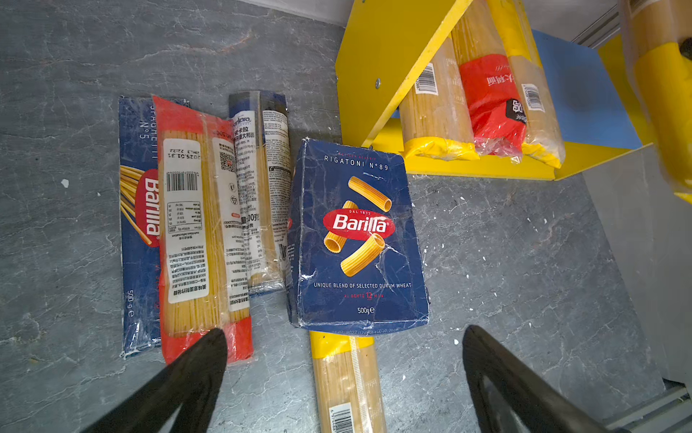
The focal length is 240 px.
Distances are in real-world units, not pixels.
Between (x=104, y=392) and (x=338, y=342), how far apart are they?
0.765 ft

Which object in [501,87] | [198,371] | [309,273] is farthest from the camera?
[501,87]

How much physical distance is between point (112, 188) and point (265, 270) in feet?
0.668

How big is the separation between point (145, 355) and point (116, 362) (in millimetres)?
24

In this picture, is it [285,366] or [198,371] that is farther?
[285,366]

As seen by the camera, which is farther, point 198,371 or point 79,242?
point 79,242

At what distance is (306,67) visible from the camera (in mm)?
428

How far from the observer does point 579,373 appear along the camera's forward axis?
1.365 ft

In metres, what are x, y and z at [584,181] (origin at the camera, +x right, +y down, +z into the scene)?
(0.578, -0.053, 0.587)

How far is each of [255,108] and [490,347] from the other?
1.171 feet

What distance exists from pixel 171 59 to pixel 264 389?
1.430ft

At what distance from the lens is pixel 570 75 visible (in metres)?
0.415

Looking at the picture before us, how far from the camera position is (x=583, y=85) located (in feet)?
1.377

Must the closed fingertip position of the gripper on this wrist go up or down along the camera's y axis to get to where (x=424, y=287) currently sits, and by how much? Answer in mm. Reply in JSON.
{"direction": "down", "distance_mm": 33}

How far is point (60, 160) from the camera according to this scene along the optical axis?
11.02 inches

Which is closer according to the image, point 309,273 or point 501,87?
point 309,273

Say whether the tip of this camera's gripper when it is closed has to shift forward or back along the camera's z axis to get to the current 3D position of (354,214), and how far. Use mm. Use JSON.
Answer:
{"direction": "forward", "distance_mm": 190}

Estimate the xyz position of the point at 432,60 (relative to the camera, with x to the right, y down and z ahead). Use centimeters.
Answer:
(9.3, -14.6, 26.1)

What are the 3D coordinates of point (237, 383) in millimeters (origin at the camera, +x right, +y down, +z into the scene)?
(-121, 185, 270)

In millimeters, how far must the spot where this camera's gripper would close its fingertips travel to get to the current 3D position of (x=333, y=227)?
179

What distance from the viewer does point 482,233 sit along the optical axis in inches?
17.33

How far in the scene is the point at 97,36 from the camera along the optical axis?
1.093 ft

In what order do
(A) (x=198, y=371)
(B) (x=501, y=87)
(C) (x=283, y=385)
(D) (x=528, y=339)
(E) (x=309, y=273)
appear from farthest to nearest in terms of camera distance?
(D) (x=528, y=339) → (C) (x=283, y=385) → (B) (x=501, y=87) → (E) (x=309, y=273) → (A) (x=198, y=371)

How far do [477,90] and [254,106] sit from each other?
0.934ft

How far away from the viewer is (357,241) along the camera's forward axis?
27.3 cm

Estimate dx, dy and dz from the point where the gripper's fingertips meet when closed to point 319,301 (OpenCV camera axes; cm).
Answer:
(-2.4, 3.5, 13.8)

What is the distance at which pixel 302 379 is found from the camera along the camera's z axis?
291 mm
